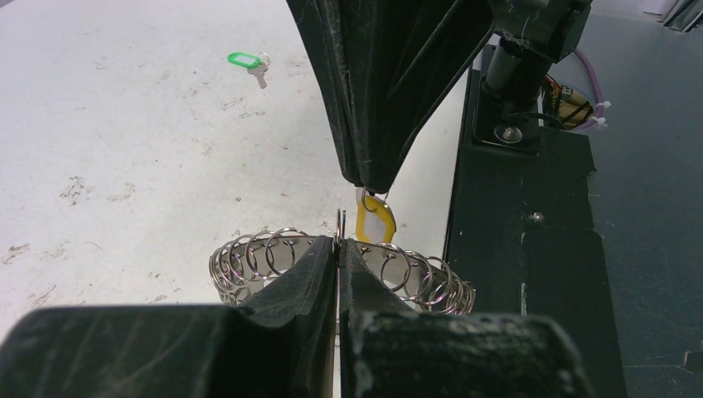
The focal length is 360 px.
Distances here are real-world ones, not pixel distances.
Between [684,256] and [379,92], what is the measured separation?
0.36 m

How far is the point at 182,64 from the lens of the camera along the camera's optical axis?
46.4 cm

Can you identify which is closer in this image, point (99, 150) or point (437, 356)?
point (437, 356)

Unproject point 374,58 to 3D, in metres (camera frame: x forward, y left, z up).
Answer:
(0.110, -0.008, 0.045)

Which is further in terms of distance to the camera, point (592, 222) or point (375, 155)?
point (592, 222)

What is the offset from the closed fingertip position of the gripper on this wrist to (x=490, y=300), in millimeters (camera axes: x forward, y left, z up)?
(136, -117, -60)

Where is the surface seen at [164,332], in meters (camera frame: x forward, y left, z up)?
(0.032, 0.017, -0.011)

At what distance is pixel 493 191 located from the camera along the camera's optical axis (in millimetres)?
350

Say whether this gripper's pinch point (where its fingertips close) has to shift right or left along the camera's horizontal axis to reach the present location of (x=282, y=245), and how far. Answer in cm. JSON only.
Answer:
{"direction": "left", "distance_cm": 2.4}

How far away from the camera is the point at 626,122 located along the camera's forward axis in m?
0.42

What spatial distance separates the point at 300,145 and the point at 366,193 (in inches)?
9.89

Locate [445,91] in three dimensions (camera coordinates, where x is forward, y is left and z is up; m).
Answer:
(0.136, -0.037, 0.043)

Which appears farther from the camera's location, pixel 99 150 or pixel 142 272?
pixel 99 150

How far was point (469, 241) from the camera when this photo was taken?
317 mm

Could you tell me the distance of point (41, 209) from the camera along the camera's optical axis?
1.073 ft

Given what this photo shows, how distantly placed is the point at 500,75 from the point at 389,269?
336mm

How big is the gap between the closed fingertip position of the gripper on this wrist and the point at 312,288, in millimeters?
60

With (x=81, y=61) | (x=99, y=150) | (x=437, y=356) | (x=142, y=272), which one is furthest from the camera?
(x=81, y=61)

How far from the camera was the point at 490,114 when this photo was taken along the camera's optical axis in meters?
0.41

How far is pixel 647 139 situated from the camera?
401 millimetres

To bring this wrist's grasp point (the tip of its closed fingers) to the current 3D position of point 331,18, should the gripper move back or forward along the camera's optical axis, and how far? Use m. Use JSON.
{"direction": "back", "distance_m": 0.039}

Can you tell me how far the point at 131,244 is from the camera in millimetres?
308

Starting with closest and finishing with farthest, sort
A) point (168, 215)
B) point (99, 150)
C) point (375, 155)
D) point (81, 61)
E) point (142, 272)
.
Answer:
point (375, 155) → point (142, 272) → point (168, 215) → point (99, 150) → point (81, 61)

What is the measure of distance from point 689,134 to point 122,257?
1.988 feet

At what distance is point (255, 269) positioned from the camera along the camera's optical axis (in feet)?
0.53

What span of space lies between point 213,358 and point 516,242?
327 mm

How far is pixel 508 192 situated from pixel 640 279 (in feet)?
0.42
